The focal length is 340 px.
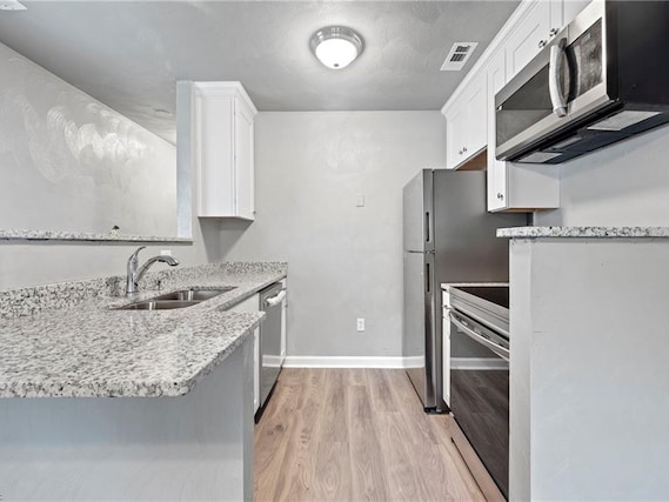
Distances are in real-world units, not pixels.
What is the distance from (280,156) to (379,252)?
1.26 metres

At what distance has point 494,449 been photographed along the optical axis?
4.47ft

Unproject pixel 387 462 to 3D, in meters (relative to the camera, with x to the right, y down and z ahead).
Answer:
(0.27, 1.08, 1.73)

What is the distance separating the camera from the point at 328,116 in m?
3.10

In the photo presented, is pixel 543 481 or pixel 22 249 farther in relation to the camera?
pixel 22 249

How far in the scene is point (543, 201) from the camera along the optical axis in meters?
1.88

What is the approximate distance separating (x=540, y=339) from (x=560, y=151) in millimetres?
1027

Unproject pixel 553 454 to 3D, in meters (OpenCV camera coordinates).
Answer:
(0.67, 0.63, 1.04)

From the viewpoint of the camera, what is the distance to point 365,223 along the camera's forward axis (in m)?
3.11

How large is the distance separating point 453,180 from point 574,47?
108cm

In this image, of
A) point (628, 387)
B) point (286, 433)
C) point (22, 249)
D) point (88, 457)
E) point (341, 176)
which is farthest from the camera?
point (341, 176)

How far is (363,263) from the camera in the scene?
3111 mm

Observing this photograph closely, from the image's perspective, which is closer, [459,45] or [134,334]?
[134,334]

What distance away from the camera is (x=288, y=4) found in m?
1.73

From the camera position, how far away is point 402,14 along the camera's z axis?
1800 mm

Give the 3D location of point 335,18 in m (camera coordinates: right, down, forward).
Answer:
(0.01, -1.26, 1.83)

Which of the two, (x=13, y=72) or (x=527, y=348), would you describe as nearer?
(x=527, y=348)

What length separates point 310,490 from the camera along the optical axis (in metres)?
1.54

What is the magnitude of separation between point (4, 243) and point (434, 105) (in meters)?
2.96

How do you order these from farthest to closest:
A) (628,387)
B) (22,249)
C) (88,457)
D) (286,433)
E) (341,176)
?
(341,176) > (286,433) > (22,249) > (628,387) > (88,457)

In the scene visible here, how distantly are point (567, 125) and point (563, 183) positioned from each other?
716mm

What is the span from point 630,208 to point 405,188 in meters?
1.57

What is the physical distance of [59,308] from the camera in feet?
4.36
